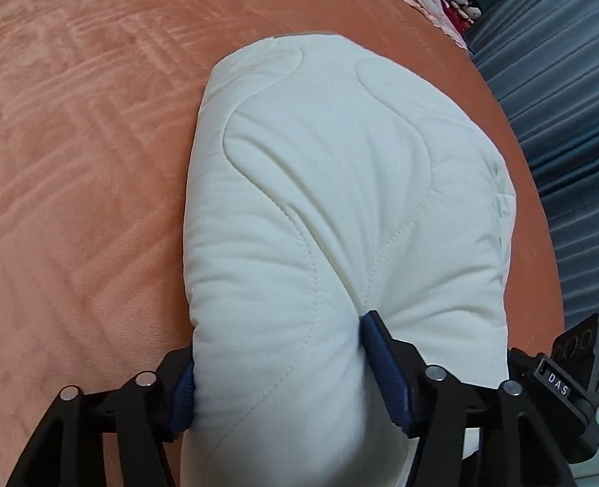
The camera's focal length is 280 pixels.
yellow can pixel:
yellow can not found
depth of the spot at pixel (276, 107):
0.139m
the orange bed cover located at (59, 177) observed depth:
0.131m
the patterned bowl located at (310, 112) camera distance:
not in frame
